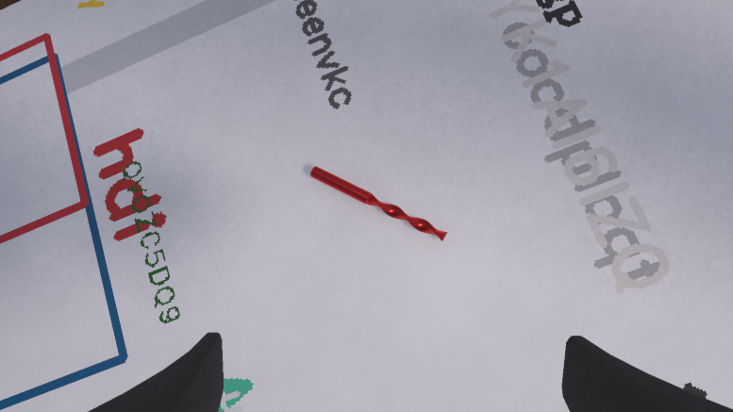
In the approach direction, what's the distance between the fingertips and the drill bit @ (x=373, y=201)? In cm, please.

12.5 cm

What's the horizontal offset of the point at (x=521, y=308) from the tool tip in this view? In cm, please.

right by 5.4 cm

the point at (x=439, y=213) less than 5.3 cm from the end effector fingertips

nope

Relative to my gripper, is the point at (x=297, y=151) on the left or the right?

left

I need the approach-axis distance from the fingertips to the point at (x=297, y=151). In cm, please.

14.4 cm

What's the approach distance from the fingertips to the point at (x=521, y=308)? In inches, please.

3.9 in

